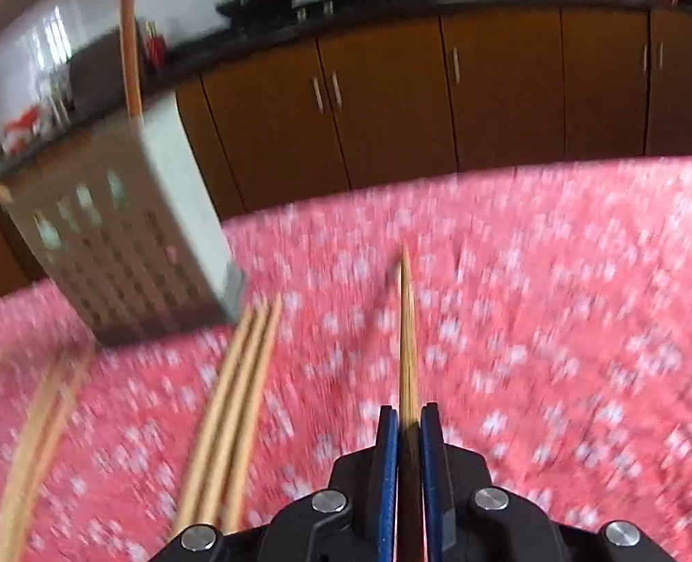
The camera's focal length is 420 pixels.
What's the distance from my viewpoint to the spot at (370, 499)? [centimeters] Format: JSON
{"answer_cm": 7.3}
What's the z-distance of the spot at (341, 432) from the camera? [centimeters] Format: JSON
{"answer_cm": 19.0}
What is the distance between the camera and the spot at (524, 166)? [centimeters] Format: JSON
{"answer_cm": 140.5}
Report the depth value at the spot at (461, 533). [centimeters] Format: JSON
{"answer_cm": 6.2}
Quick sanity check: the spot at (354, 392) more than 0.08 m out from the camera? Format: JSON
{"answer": true}
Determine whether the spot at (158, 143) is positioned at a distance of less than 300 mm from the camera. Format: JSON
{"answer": true}
